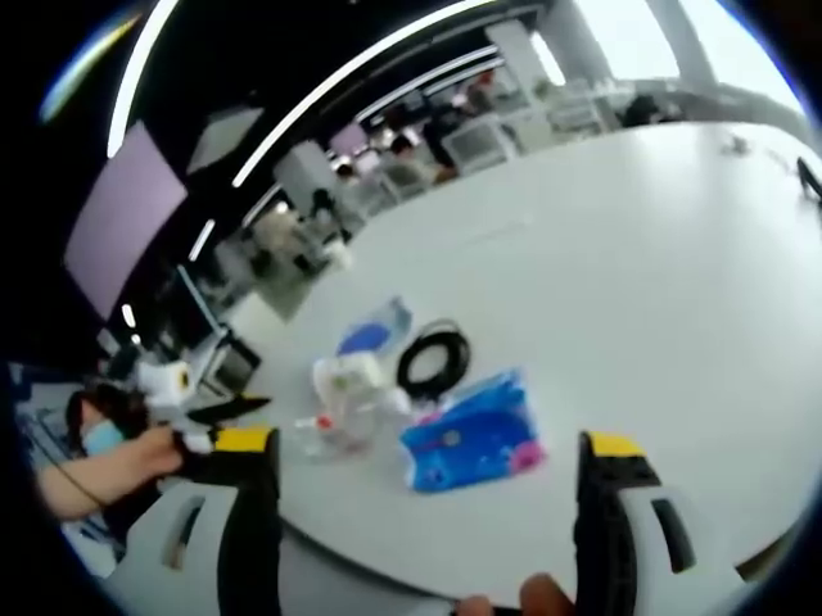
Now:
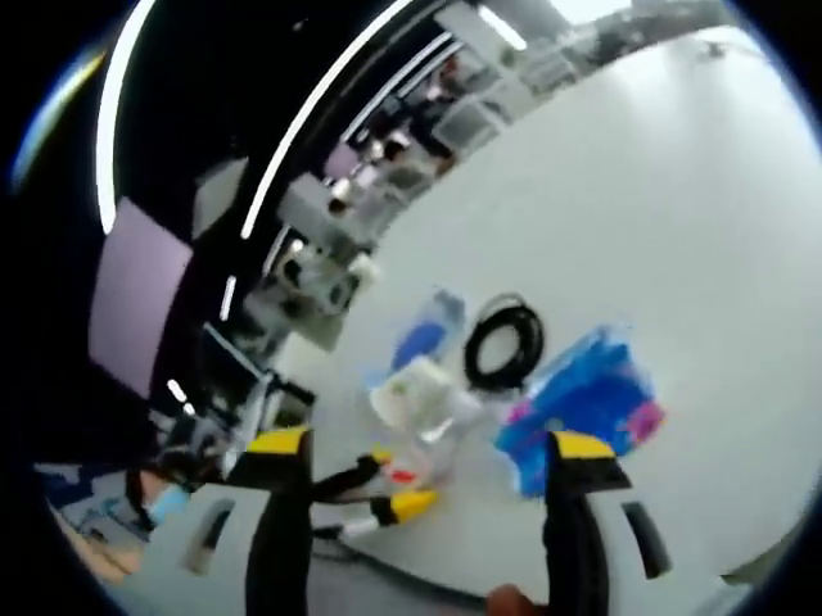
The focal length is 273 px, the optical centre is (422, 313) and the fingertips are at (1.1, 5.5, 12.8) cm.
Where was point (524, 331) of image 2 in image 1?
[454, 355]
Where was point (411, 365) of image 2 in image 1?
[354, 356]
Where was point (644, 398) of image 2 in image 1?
[529, 437]
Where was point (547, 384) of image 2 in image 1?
[456, 404]
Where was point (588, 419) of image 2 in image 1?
[482, 440]
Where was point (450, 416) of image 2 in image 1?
[373, 409]
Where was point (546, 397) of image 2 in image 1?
[452, 414]
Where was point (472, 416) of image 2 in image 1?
[392, 414]
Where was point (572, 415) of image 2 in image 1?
[469, 433]
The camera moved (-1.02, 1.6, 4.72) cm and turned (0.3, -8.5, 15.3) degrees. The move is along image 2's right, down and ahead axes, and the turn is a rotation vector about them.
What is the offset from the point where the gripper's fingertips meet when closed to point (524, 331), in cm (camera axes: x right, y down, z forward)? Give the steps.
Same point in image 1: (454, 355)
Lens distortion: too large to triangulate
Depth by eye ≈ 27.8 cm
Right of the camera ≈ 10.9 cm
Down from the camera ≈ 1.9 cm
Offset = (right, down, depth) - fingertips = (10.9, 1.9, 27.8) - (1.1, 5.5, 12.8) = (9.8, -3.6, 15.0) cm
Would closing now pinch that exact spot? no
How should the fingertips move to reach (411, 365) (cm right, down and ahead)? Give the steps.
Same point in image 1: (354, 356)
Lens distortion: small
Corrected for the turn = (354, 356) rotated by (-0.3, 8.5, -15.3) degrees = (409, 367)
Shift in x = 409 - 411 = -2 px, too small to triangulate
Depth by eye ≈ 32.5 cm
Right of the camera = (x - centre x) * depth / focal length = (411 - 422) * 32.5 / 273 = -1.3 cm
Down from the camera = (y - centre y) * depth / focal length = (365 - 313) * 32.5 / 273 = 6.2 cm
Offset = (right, down, depth) - fingertips = (-1.3, 6.2, 32.5) - (1.1, 5.5, 12.8) = (-2.4, 0.7, 19.7) cm
Would closing now pinch that exact spot? no
